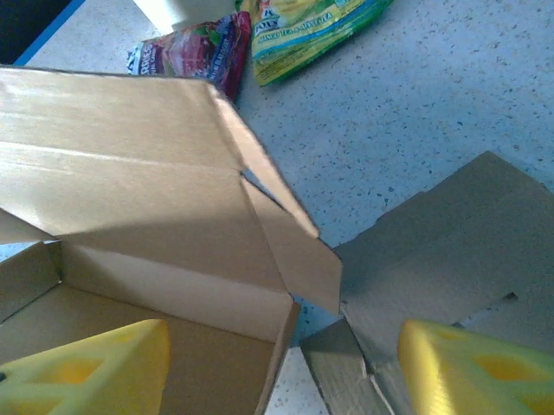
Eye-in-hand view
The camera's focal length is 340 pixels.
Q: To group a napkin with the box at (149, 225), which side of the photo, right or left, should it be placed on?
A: Left
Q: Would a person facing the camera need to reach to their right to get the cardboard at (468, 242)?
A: No
